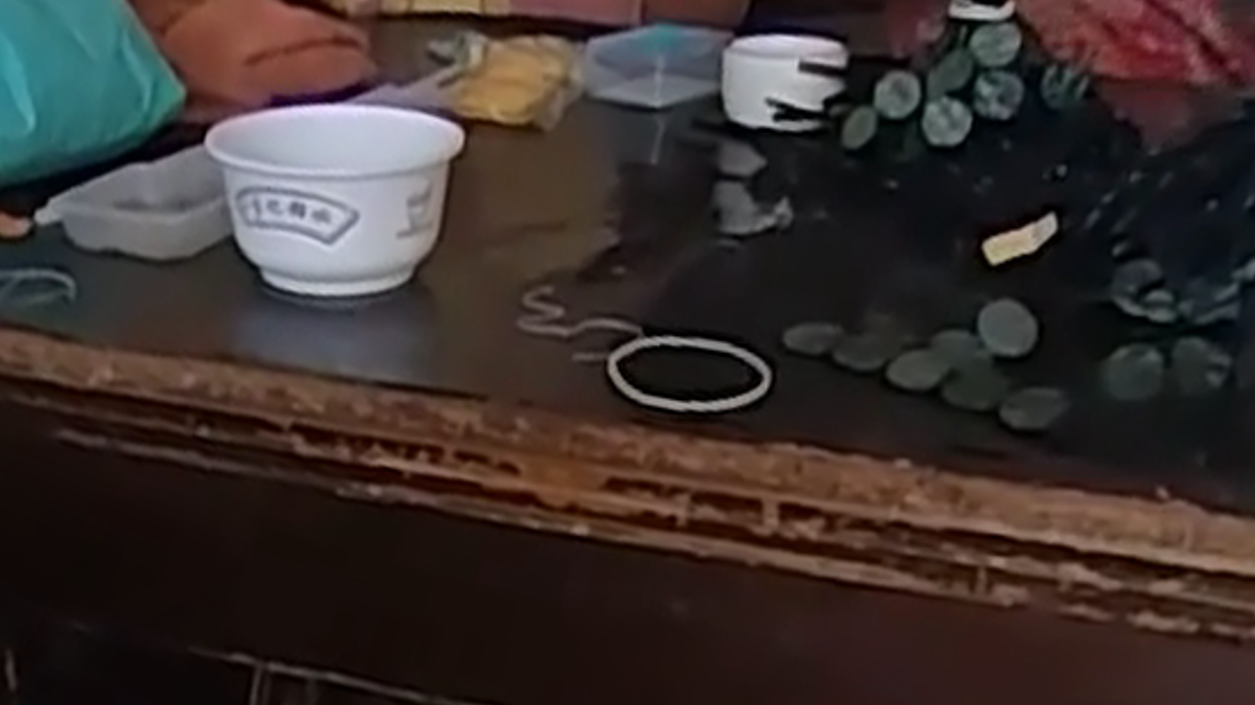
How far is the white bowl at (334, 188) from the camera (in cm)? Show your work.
Endpoints: (205, 144), (464, 144)
Physical span ≈ 12.1 cm
Apparent span = 464 - 205 = 259 px
Focal length ≈ 1810 px
Distance = focal length * physical span / apparent span = 1810 * 12.1 / 259 = 84.6 cm
